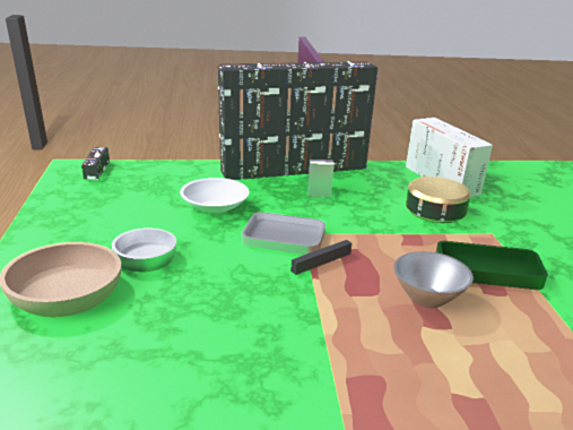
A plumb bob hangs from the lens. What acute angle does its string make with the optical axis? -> 64 degrees.
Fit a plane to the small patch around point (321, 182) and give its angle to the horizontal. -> 90 degrees.
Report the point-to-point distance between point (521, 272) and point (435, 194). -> 16 centimetres.
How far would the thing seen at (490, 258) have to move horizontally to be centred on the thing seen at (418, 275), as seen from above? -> 10 centimetres.
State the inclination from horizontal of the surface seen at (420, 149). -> 90 degrees.
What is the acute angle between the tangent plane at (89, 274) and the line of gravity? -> 90 degrees.
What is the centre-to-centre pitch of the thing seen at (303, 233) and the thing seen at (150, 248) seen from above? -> 17 centimetres.
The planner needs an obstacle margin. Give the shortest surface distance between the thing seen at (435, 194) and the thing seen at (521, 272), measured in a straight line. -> 8 centimetres.
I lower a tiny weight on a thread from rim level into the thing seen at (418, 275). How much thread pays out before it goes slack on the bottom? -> 3 centimetres.
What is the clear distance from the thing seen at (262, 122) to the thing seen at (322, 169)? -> 7 centimetres.
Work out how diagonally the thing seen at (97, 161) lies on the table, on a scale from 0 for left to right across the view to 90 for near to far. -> 88 degrees.
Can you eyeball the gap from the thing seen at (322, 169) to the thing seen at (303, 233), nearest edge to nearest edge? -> 9 centimetres.
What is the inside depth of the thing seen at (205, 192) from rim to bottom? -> 2 centimetres.
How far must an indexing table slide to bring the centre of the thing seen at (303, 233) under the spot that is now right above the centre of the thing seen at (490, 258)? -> 24 centimetres.
